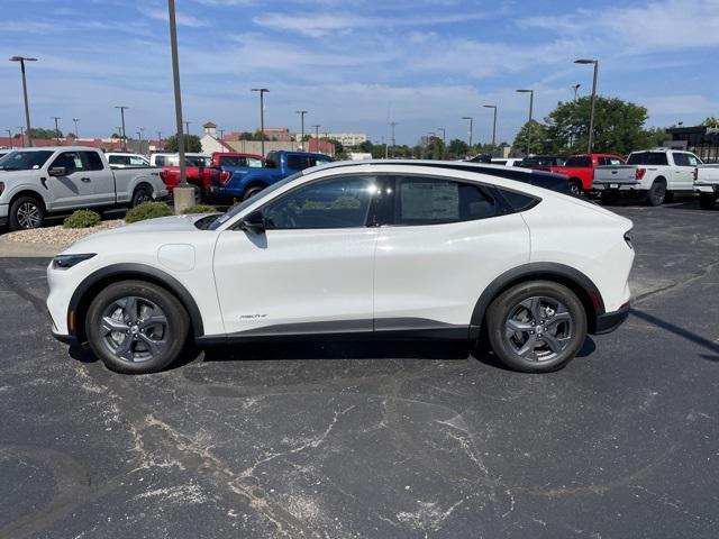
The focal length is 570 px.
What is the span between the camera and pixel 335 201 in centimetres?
421

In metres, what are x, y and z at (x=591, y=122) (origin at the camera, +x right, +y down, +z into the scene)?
(10.94, -6.91, 26.66)

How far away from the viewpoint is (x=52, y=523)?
8.59ft

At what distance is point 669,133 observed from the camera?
57.0 meters

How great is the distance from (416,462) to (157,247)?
2369 millimetres

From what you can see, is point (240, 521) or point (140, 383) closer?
point (240, 521)

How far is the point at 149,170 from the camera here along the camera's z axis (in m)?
14.6

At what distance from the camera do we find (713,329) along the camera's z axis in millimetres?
5586

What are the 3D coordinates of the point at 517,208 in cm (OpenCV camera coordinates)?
(119, -46, 427)

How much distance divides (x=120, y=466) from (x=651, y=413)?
332cm

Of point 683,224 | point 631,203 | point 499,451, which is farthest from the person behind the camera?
point 631,203

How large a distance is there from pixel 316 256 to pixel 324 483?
5.39 feet

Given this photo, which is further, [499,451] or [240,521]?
[499,451]

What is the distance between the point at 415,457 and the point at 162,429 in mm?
1566

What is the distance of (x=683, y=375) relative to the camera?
441 cm

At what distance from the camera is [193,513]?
8.89 feet

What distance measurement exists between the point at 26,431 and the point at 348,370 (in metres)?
2.20

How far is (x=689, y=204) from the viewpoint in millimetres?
20016

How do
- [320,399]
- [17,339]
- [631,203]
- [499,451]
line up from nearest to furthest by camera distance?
1. [499,451]
2. [320,399]
3. [17,339]
4. [631,203]

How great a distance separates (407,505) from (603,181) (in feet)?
60.6

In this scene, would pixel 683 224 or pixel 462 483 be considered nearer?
pixel 462 483

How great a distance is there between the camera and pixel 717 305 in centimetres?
647

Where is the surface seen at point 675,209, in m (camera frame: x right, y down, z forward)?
(10.27, -1.95, 18.36)
